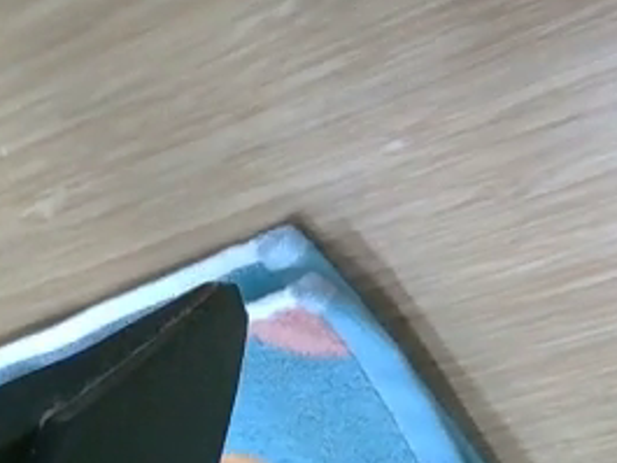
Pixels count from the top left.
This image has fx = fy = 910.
depth reading for the point at column 331, row 271 (centimeters)	25
the point at column 448, row 8/the point at column 324, row 287 closer to camera	point at column 448, row 8
sensor-to-point at column 303, row 250 distance (centimeters)	24
